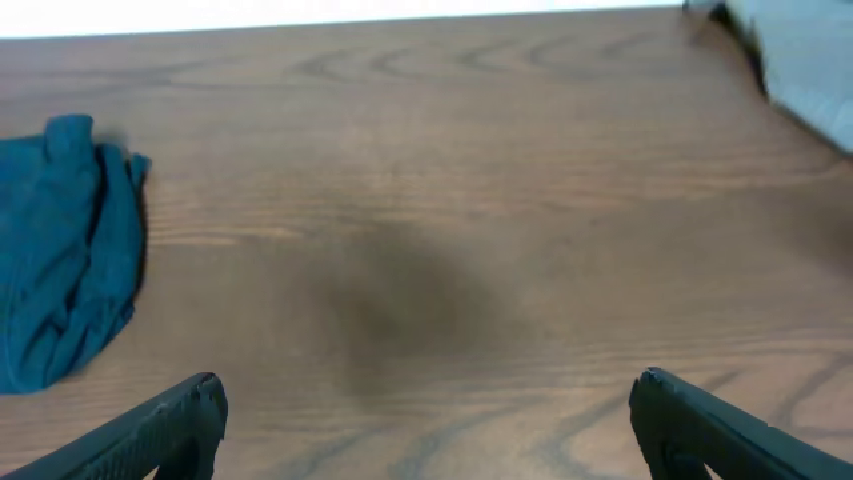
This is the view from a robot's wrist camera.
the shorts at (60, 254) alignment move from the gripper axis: Left 31 cm, then down 10 cm.
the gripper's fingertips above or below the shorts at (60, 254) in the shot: Below.
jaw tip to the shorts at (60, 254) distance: 41 cm.
